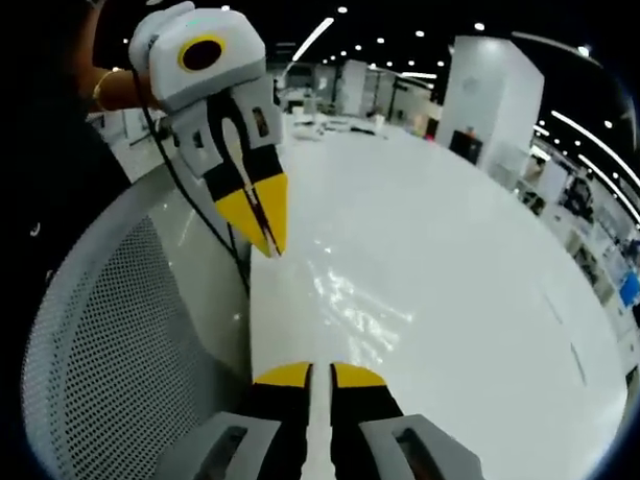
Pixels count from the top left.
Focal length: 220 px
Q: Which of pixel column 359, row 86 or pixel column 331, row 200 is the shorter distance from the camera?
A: pixel column 331, row 200
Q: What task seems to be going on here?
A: Someone seems to be holding a gripper with yellow-tipped jaws over a white table, but the exact task isn't clear.
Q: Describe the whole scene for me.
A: A wide, distorted view shows a glossy white surface in a large indoor workspace with a dark ceiling and bright lights. A white and grey gripper with yellow tips is held at the upper left by a person in dark clothing, and another pair of yellow-tipped jaws shows at the bottom. A grey mesh-like container or panel is at the lower left, and the background is cluttered with equipment.
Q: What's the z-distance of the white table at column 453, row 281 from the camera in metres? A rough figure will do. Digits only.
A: 0.29
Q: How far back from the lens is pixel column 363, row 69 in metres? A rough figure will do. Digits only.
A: 3.79
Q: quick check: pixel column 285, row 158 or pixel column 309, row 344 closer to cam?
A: pixel column 309, row 344
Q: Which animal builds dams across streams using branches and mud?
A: A beaver
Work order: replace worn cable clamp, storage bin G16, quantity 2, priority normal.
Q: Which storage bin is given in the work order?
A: The storage bin is G16.
